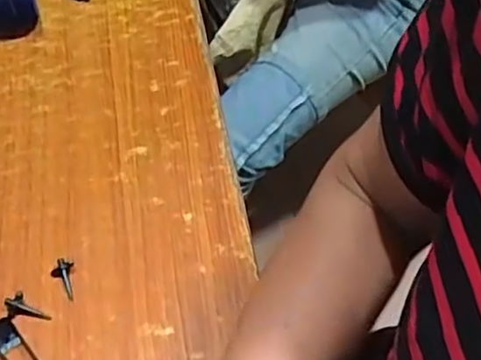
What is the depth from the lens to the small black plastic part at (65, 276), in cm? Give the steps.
Edges: (70, 260), (70, 300)
Real size across the view ≈ 2.7 cm
Size in the image = 300 - 260 = 40 px
Focal length ≈ 640 px
Distance = focal length * real size / size in the image = 640 * 2.7 / 40 = 43.2 cm
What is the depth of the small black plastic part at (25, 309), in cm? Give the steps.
Edges: (7, 313), (51, 317)
Real size across the view ≈ 2.9 cm
Size in the image = sqrt((51 - 7)^2 + (317 - 313)^2) = 44 px
Distance = focal length * real size / size in the image = 640 * 2.9 / 44 = 42.2 cm
